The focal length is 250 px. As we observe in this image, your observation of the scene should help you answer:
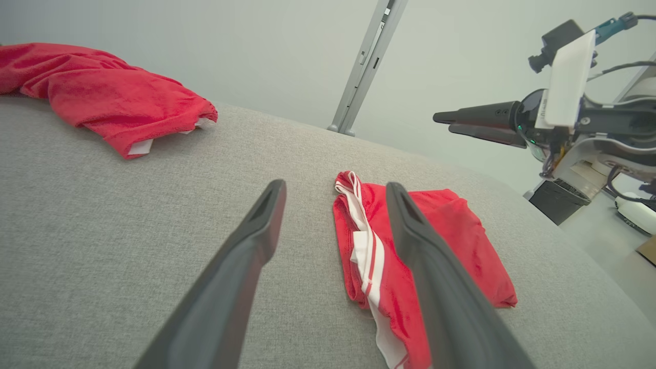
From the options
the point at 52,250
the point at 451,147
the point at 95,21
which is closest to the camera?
the point at 52,250

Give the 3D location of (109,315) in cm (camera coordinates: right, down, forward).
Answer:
(-14.9, 9.6, 16.1)

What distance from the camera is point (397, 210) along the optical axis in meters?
0.09

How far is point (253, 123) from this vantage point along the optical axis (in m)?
0.43

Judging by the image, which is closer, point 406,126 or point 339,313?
point 339,313

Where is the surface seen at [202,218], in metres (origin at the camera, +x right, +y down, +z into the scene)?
(-0.121, 0.041, 0.238)

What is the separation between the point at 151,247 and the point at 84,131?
18.8cm

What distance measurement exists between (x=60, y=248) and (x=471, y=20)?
1.05 metres

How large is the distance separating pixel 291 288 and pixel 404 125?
0.86m

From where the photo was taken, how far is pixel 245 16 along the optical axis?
0.68 metres

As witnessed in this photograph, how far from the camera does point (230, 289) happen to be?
0.06m

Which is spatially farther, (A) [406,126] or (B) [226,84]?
(A) [406,126]

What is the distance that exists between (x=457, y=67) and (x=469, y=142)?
1.079ft

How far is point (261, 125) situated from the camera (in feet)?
1.41

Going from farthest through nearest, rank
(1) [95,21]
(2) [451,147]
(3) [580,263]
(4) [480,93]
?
(2) [451,147], (4) [480,93], (1) [95,21], (3) [580,263]

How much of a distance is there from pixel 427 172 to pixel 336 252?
1.090 ft

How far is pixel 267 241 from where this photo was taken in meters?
0.08

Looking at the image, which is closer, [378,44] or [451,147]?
[378,44]

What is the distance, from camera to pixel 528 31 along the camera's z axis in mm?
809

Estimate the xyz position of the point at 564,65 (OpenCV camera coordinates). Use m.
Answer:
(0.179, -0.083, 0.180)

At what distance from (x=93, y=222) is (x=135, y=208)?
0.03 meters

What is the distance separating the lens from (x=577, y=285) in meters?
0.39

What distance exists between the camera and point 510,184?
3.911 ft
